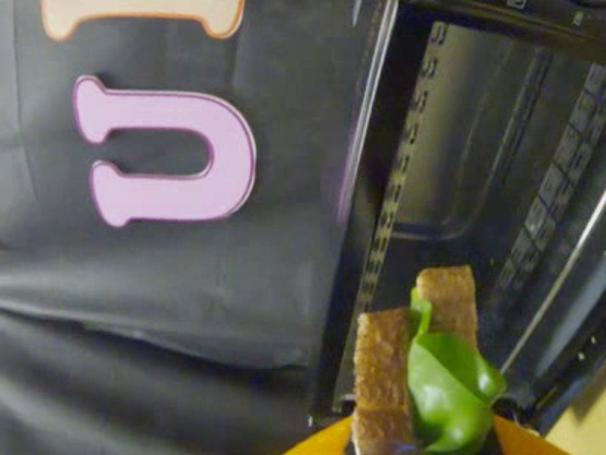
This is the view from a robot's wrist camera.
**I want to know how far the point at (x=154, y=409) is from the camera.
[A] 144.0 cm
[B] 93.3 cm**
B

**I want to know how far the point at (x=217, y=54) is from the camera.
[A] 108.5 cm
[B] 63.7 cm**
B

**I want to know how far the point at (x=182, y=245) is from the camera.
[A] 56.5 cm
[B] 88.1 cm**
B

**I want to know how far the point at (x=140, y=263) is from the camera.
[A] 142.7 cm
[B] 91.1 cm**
B

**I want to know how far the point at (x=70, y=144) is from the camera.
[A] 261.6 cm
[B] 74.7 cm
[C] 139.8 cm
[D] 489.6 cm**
B

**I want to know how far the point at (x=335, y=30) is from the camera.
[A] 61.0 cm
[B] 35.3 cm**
A

